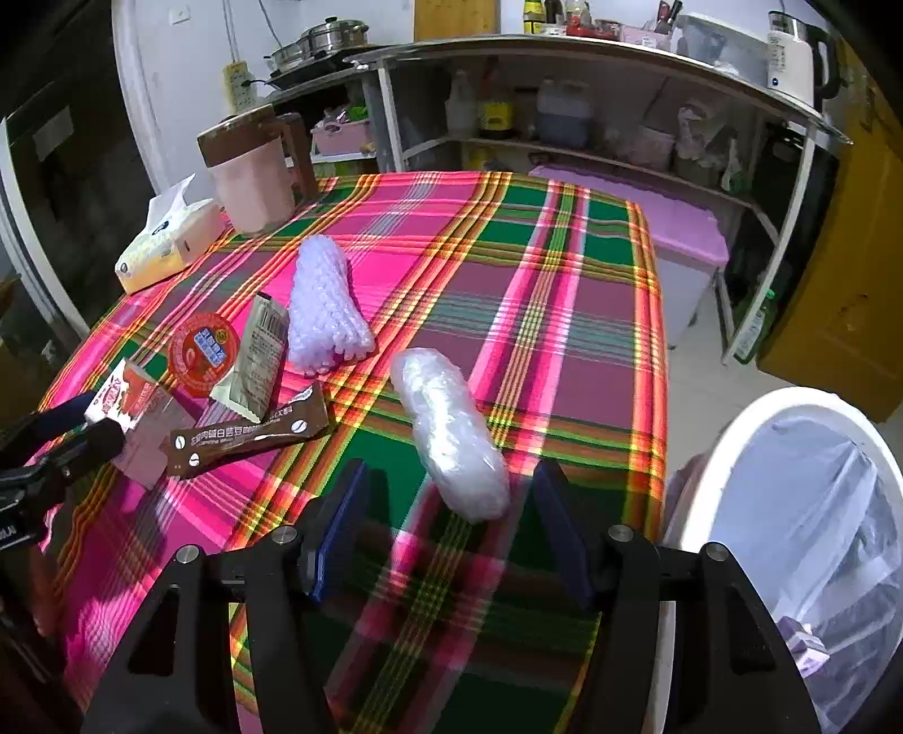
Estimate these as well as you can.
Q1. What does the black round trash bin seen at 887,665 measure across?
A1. No black round trash bin in view, so I can't say.

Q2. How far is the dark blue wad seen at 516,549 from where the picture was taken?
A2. I can't find the dark blue wad in this picture.

